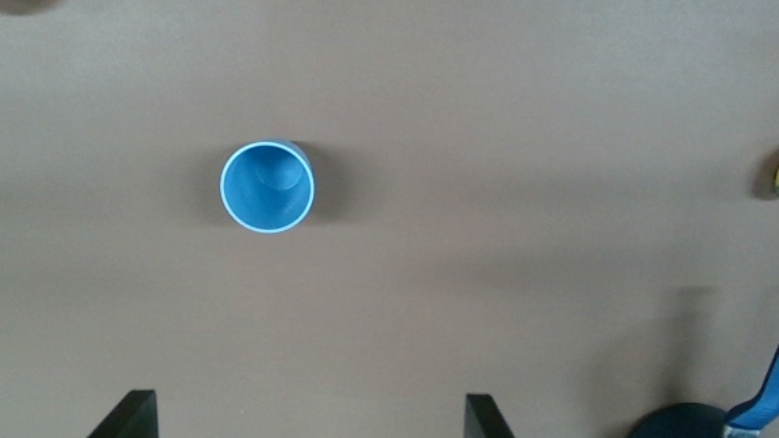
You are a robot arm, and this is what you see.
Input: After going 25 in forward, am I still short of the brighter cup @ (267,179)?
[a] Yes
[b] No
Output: [b] No
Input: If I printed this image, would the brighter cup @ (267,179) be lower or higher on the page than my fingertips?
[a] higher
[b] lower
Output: [a] higher
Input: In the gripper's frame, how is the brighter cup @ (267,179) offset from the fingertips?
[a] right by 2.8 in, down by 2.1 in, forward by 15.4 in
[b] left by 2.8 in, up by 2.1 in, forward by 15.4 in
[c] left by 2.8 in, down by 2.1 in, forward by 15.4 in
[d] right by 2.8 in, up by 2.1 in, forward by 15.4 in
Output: [b] left by 2.8 in, up by 2.1 in, forward by 15.4 in
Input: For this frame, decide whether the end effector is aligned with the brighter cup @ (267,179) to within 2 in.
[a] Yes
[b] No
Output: [b] No
